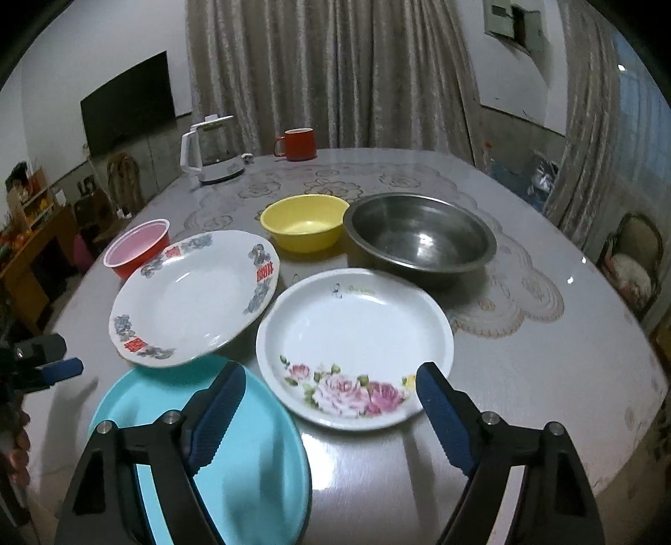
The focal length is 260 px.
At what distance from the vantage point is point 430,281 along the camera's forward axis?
241 mm

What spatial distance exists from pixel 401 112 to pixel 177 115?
5.854 feet

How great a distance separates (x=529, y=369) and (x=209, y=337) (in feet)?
0.994

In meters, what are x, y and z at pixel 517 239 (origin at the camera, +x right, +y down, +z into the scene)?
(0.327, -0.093, 0.357)

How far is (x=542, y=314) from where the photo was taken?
0.228m

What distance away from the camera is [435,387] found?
0.091 m

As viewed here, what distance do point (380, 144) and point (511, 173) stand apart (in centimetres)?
136.3

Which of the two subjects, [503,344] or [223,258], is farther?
[223,258]

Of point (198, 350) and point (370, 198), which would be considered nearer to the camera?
point (198, 350)

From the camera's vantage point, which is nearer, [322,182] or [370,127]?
[322,182]

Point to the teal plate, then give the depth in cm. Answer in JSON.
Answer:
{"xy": [235, 474], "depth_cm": 14.1}

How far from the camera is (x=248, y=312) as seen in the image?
8.34 inches

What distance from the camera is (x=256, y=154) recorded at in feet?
5.682

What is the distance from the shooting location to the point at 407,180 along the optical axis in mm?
555

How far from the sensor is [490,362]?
194 mm

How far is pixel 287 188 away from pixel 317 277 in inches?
14.67

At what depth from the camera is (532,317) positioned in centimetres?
22.7

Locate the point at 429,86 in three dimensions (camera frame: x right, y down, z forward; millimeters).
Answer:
(714, -1477, 1300)
